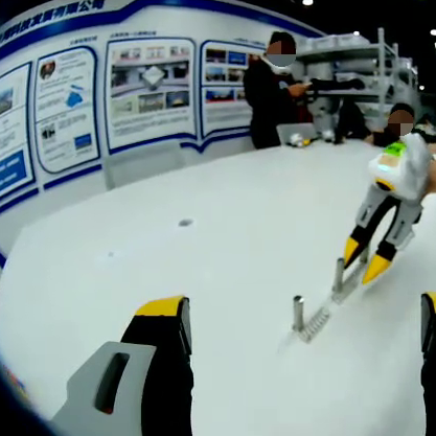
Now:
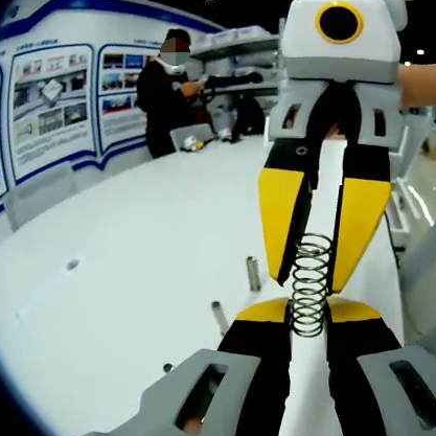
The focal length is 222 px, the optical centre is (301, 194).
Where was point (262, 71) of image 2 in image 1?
[364, 78]
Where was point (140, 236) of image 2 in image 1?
[257, 211]
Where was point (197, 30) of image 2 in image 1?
[296, 34]
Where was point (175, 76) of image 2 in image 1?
[281, 76]
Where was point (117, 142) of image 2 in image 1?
[219, 130]
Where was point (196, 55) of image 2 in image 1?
[298, 58]
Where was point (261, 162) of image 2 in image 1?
[365, 166]
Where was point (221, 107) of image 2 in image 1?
[322, 109]
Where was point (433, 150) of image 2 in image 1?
out of view
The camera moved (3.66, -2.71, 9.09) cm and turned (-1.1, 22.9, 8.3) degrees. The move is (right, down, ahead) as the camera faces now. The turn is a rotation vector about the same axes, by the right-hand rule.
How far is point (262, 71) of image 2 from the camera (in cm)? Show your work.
In image 1: (364, 78)
Lens distortion: too large to triangulate
Depth ≈ 218.0 cm
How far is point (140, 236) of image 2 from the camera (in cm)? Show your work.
In image 1: (257, 211)
Lens distortion: too large to triangulate
Depth ≈ 39.0 cm
